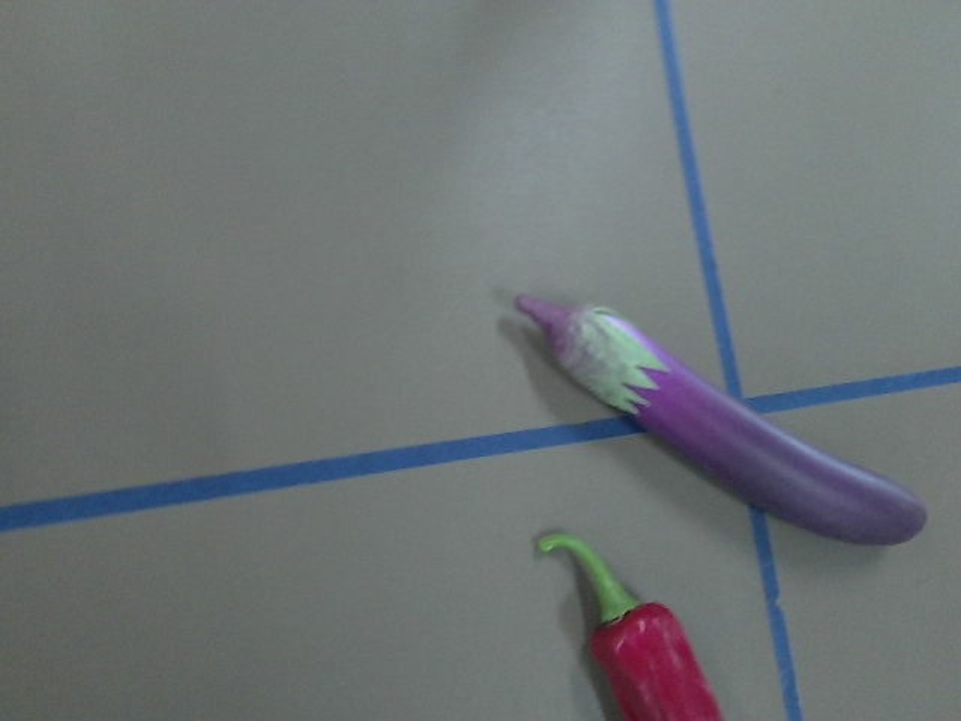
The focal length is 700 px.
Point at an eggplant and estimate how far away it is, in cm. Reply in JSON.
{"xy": [805, 487], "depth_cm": 33.3}
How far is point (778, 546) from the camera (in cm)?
36.1
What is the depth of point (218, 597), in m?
0.282
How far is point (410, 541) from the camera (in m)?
0.309
